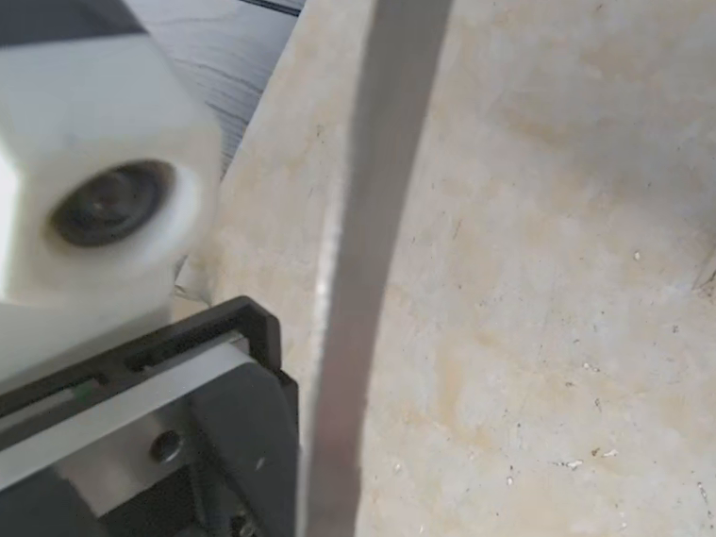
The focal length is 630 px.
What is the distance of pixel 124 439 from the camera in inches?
5.03

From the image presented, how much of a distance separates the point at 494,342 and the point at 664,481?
0.127m

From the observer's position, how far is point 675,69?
350mm

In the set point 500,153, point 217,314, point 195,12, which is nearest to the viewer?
point 217,314

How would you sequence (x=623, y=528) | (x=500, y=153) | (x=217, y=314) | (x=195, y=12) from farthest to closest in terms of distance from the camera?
(x=195, y=12)
(x=500, y=153)
(x=623, y=528)
(x=217, y=314)

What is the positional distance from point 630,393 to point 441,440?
0.128 m

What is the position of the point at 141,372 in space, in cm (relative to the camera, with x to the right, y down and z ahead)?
(-4.5, 2.1, 14.1)

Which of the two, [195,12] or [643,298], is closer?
[643,298]

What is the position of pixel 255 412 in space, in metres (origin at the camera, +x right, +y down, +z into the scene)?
(-0.021, 0.030, 0.139)

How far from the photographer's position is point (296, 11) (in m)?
0.653

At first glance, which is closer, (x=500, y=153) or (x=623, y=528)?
(x=623, y=528)

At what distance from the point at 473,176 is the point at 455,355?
0.378 ft

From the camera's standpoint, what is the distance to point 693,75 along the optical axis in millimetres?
341

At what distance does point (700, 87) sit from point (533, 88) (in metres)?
0.108

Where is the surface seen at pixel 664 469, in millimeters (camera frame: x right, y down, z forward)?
(157, 96, 303)

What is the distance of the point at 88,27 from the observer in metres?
0.090

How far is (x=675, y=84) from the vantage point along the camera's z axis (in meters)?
0.348

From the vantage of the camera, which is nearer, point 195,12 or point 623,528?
point 623,528

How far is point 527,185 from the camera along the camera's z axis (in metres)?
0.401

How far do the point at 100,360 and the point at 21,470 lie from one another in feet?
0.093

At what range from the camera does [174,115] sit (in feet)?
0.296

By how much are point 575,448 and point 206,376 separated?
262 mm

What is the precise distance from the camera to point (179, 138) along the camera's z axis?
0.092 meters
